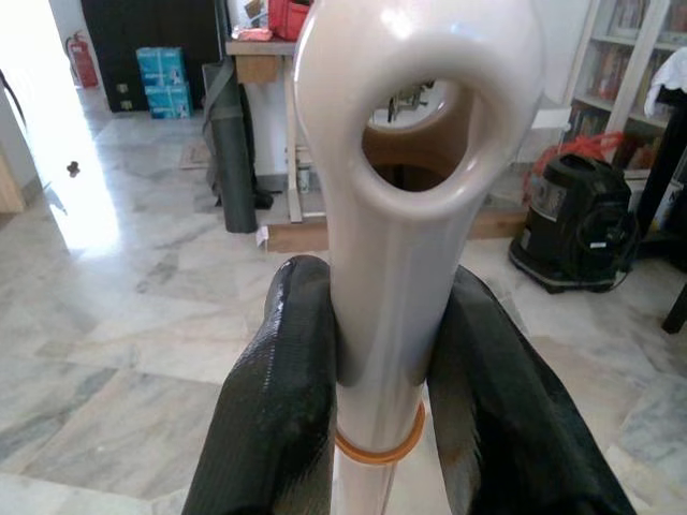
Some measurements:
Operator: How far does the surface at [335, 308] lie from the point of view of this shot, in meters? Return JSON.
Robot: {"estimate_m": 0.078}
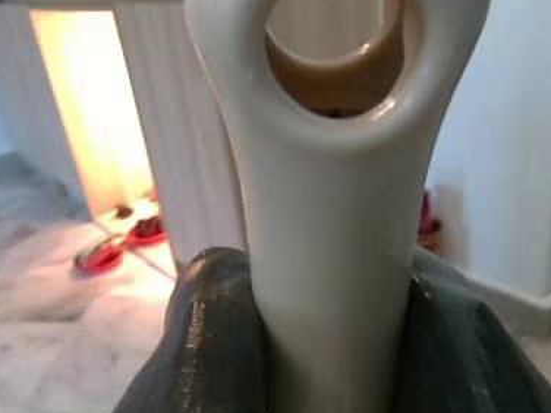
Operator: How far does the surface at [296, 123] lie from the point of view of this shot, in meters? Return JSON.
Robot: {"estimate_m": 0.061}
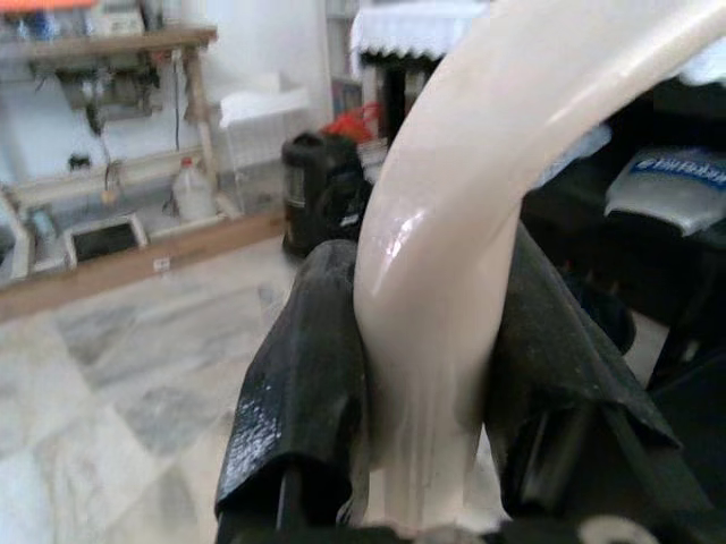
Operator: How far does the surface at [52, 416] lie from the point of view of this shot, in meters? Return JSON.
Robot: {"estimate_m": 1.033}
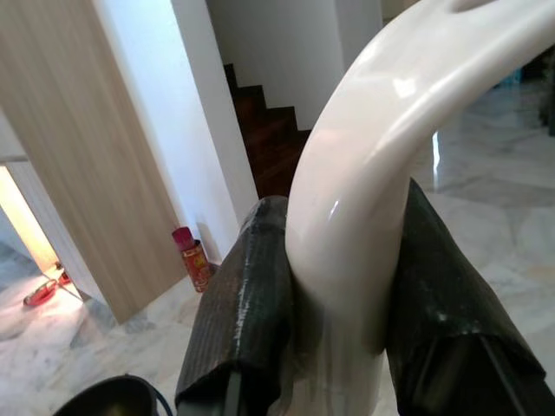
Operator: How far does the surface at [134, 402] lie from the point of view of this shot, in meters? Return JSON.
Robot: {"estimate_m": 0.920}
